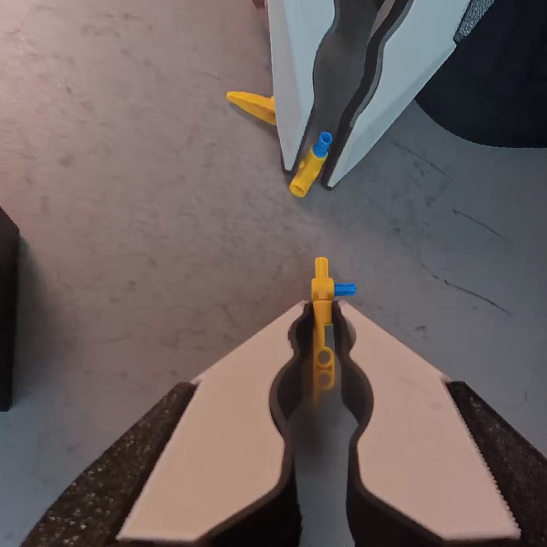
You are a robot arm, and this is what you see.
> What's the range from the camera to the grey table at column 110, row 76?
0.170 meters
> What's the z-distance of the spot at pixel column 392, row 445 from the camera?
0.072 meters
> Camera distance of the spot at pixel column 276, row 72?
0.156 meters
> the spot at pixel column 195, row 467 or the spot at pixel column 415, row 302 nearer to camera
the spot at pixel column 195, row 467
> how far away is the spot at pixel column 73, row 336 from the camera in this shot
0.136 meters
